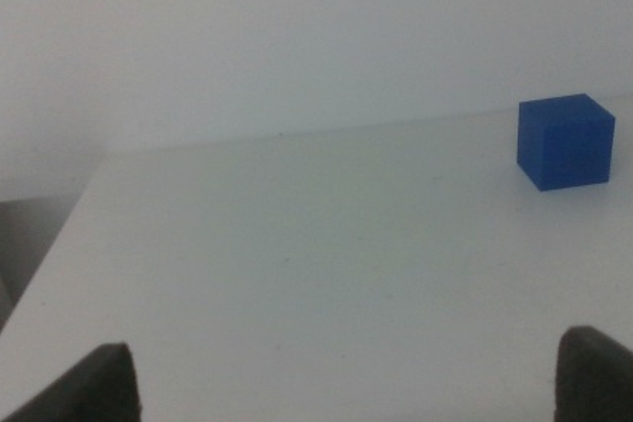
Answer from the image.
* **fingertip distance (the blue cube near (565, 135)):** 40.8 cm
